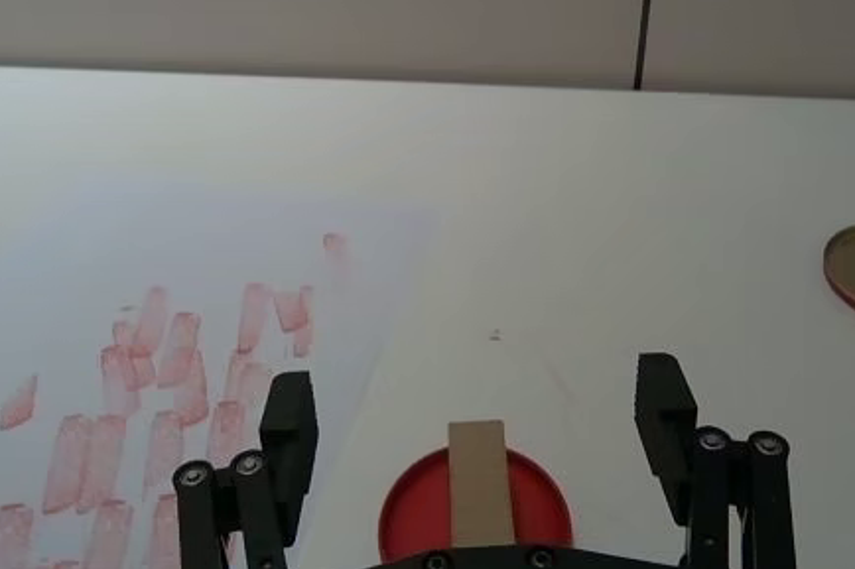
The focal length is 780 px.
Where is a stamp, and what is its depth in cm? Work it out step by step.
Pixel: (477, 479)
Edges: (450, 485), (509, 482)
Size in pixels = √((509 - 450)² + (485 - 482)²) = 59 px
Physical size ≈ 1.8 cm
Distance = focal length · physical size / size in pixels = 780 · 1.8 / 59 = 23.8 cm
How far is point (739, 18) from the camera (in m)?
0.442
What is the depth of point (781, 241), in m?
0.373
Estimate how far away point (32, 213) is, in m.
0.404
